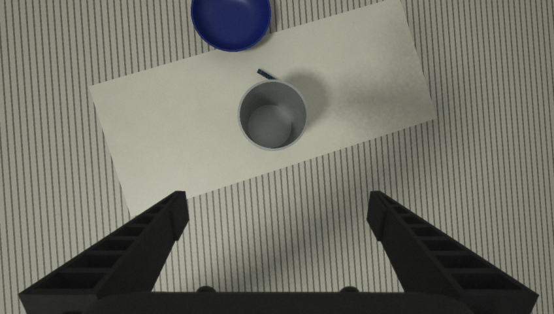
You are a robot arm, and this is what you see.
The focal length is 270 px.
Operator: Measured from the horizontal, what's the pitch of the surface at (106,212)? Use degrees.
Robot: 0 deg
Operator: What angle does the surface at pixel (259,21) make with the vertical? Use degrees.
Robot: 49 deg
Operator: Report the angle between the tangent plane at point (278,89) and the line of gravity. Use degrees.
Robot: 2 deg
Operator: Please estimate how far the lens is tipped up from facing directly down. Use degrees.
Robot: 4 deg
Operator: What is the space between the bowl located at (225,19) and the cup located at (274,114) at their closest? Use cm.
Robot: 8 centimeters
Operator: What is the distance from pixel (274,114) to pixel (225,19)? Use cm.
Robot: 17 centimeters
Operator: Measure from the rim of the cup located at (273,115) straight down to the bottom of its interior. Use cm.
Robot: 11 centimeters
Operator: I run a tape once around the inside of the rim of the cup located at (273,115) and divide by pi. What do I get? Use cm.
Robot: 8 centimeters
